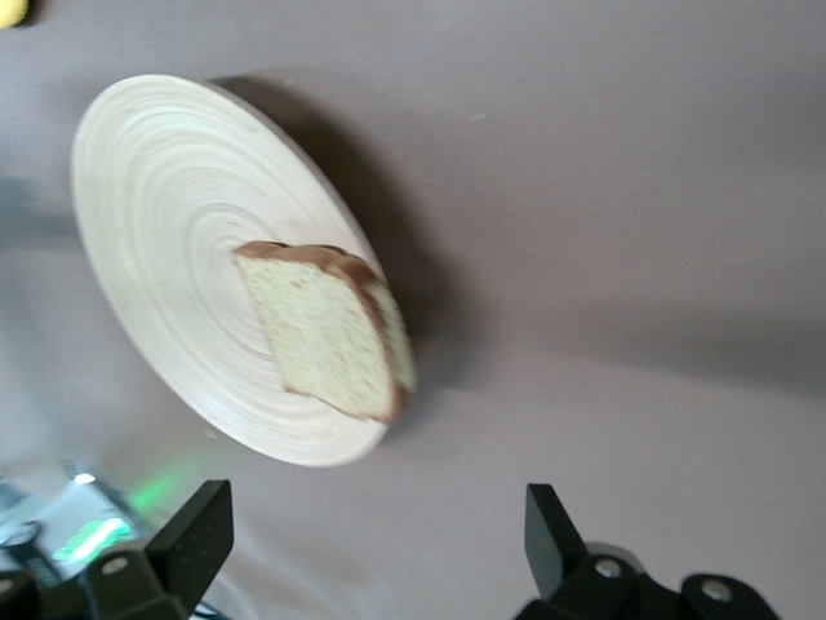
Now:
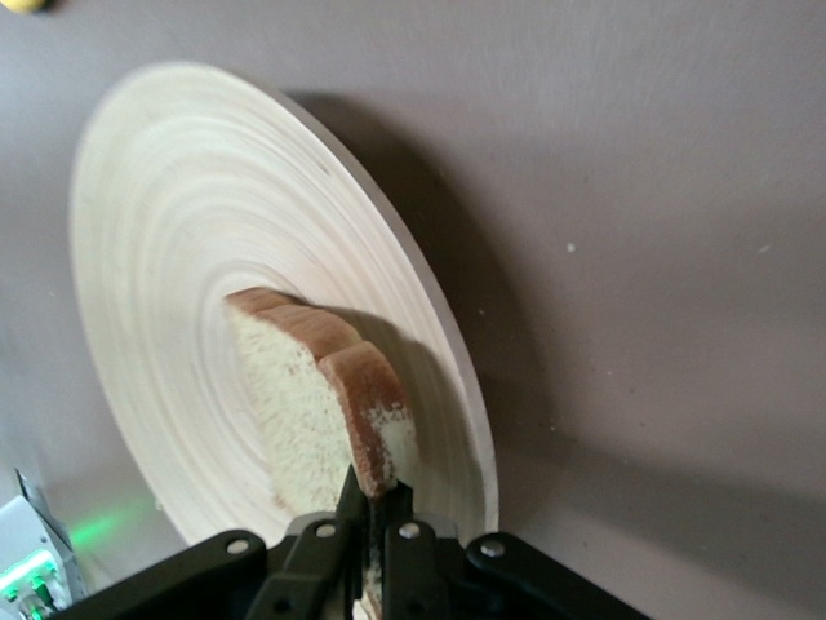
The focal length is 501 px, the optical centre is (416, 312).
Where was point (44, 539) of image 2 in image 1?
[111, 509]
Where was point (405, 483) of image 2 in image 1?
on the gripper
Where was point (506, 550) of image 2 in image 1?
on the gripper
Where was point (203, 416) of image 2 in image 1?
[240, 327]
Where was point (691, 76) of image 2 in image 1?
out of view
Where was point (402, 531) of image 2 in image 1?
on the gripper
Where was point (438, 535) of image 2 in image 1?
on the gripper
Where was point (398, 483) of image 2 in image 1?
on the gripper
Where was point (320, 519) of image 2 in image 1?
on the gripper
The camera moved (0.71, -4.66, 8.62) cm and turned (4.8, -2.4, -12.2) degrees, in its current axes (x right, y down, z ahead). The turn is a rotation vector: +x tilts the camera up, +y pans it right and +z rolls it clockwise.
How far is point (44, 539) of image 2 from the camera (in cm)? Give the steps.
Same point in image 1: (111, 509)
Lens distortion: small
With the camera's turn undone = (111, 509) rotated by (-4.8, 2.4, 12.2) degrees = (91, 485)
Disparity in y = 485 − 539 = -54 px
Pixels from centre = 485 − 312 = 173 px
Depth = (focal length × move down − pixels from centre × move ahead) ÷ disparity = (501 × (-4.66) − 173 × 8.62) ÷ (-54) = (-2334.66 − 1491.26) ÷ (-54) = -3825.92 ÷ (-54) = 70.9 cm
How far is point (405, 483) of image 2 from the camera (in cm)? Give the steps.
Same point in image 1: it moves with the camera, so can't triangulate
Depth by eye ≈ 14.4 cm
